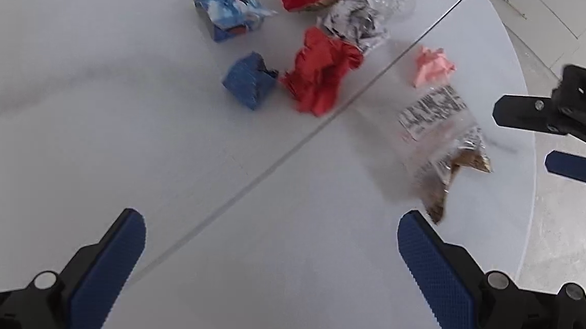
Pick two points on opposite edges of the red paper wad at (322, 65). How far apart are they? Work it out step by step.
Physical span: about 6.7 cm
Opposite edges: (300, 111), (337, 38)
Span in the image = sqrt((337 - 300)^2 + (111 - 38)^2) = 82 px
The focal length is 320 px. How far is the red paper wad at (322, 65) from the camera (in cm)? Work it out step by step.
Distance from the camera = focal length * physical span / span in the image = 320 * 6.7 / 82 = 26.1 cm
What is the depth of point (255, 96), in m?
0.241
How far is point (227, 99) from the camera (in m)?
0.259
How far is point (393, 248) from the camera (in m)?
0.211
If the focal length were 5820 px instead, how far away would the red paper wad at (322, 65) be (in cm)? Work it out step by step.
Distance from the camera = focal length * physical span / span in the image = 5820 * 6.7 / 82 = 475.5 cm
